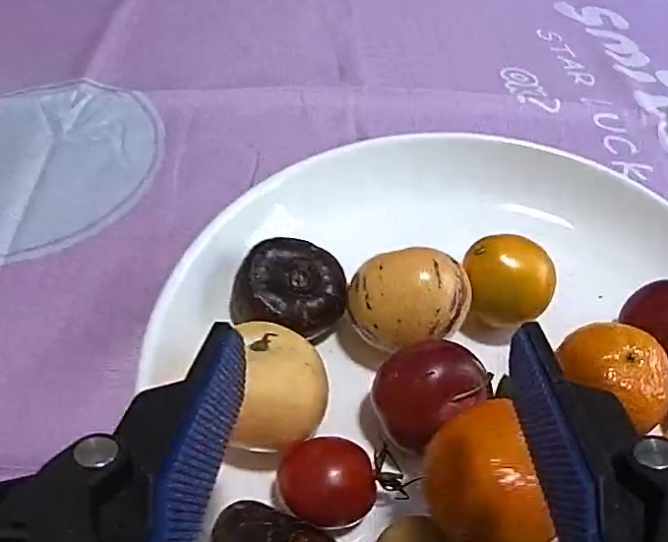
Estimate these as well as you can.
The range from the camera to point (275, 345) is 19 cm.
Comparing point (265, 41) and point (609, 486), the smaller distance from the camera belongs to point (609, 486).
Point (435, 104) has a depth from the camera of 37 cm.
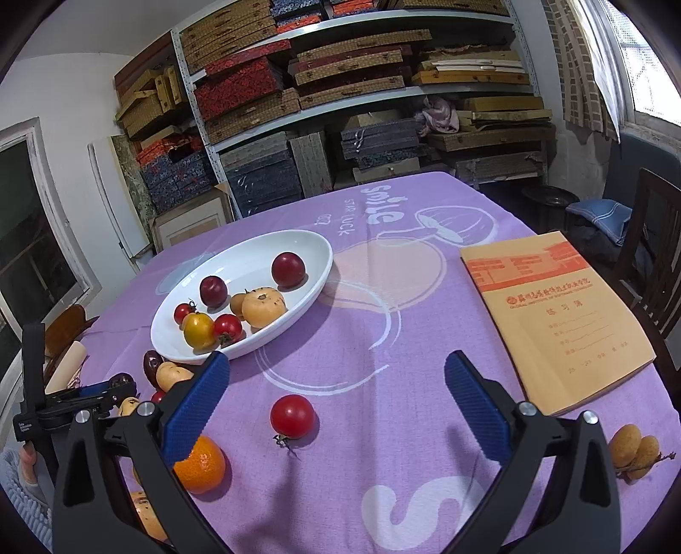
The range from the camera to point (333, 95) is 105 cm.
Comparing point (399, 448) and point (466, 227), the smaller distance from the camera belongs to point (399, 448).
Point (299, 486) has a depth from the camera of 13 cm.
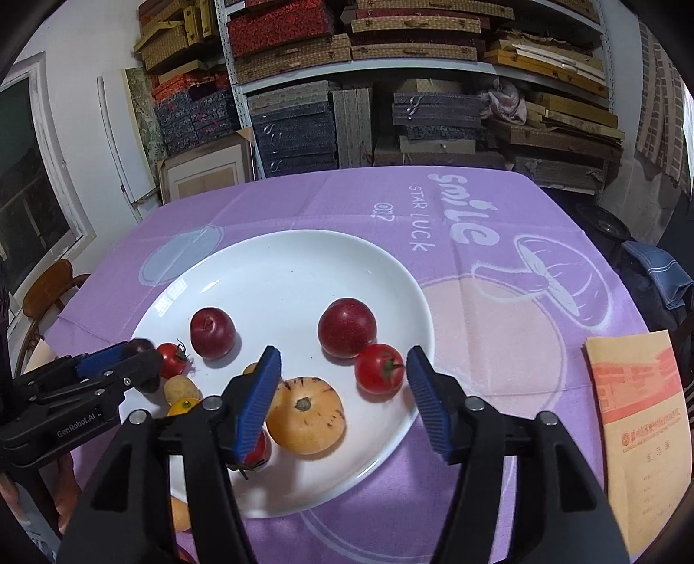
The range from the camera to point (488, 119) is 94 cm.
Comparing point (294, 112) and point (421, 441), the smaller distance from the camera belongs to point (421, 441).
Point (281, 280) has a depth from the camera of 26 cm.
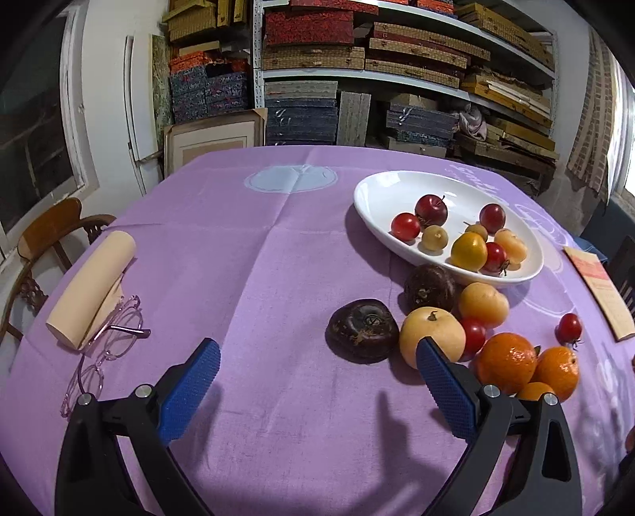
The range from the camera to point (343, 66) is 91 cm.
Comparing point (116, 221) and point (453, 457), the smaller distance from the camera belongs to point (453, 457).
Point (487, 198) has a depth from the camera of 31 cm.
